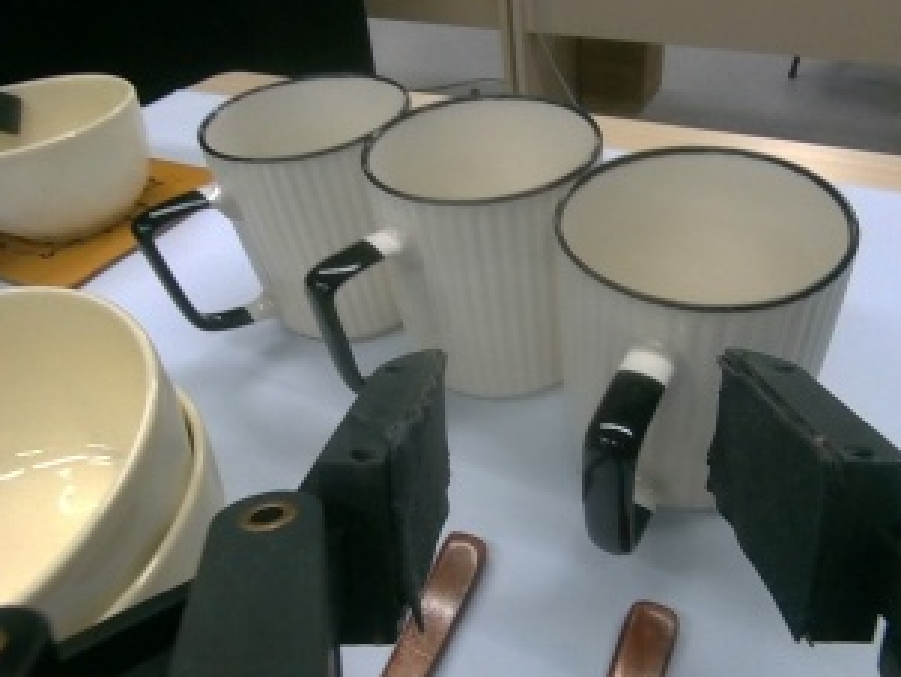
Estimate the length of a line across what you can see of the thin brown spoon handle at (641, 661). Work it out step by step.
Physical size ≈ 1.5 cm
Endpoints: (617, 654), (668, 670)
Apparent size = √((668 − 617)² + (670 − 654)²) = 53 px
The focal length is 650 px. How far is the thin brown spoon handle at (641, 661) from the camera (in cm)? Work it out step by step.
Depth = focal length × physical size / apparent size = 650 × 1.5 / 53 = 18.4 cm
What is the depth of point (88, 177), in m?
0.358
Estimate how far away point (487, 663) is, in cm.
19.3
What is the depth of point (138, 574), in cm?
15.1
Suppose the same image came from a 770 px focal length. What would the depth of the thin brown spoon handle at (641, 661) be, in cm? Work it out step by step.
Depth = focal length × physical size / apparent size = 770 × 1.5 / 53 = 21.8 cm
